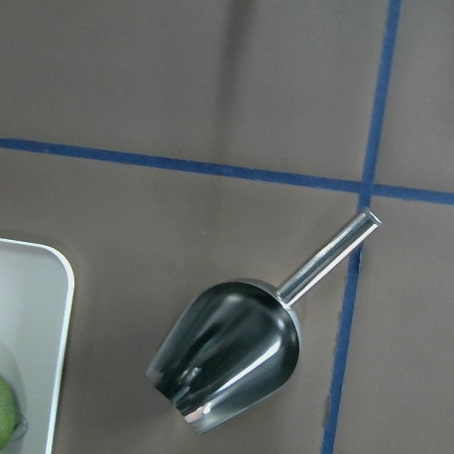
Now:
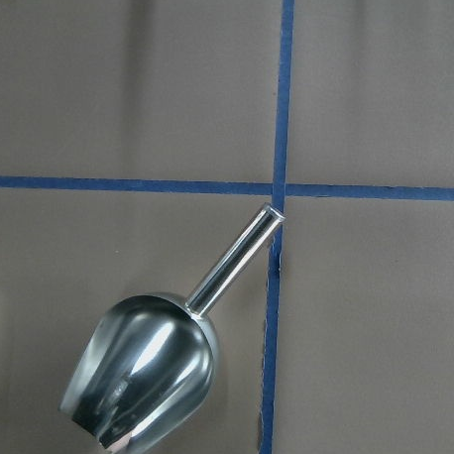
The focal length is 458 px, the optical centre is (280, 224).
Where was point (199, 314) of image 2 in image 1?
[288, 304]
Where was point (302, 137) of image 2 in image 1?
[395, 139]
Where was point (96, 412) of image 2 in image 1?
[178, 382]
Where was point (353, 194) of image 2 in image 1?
[439, 200]
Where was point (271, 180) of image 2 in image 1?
[359, 179]
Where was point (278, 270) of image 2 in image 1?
[357, 265]
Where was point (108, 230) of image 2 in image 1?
[196, 211]
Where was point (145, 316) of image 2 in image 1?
[237, 301]
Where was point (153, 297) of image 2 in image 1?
[248, 285]
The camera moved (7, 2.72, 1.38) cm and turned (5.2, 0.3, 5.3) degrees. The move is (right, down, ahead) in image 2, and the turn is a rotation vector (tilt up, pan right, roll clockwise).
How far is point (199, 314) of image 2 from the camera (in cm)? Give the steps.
In image 1: (288, 304)
Lens distortion: small
Corrected for the turn = (288, 304) rotated by (-5.2, -0.3, -5.3) degrees = (295, 347)
Disparity in x = 295 - 199 = 96 px
Pixels from centre = 295 - 280 = 15 px
Depth = (focal length · move right - pixels from centre · move ahead) / disparity = (458 · 7 - 15 · 1.38) / 96 = (3206 - 20.7) / 96 = 3185.3 / 96 = 33.2 cm
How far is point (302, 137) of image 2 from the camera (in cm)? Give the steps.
In image 1: (395, 139)
Lens distortion: small
Corrected for the turn = (395, 139) rotated by (-5.2, -0.3, -5.3) degrees = (385, 171)
Disparity in x = 385 - 302 = 83 px
Pixels from centre = 385 - 280 = 105 px
Depth = (focal length · move right - pixels from centre · move ahead) / disparity = (458 · 7 - 105 · 1.38) / 83 = (3206 - 144.9) / 83 = 3061.1 / 83 = 36.9 cm
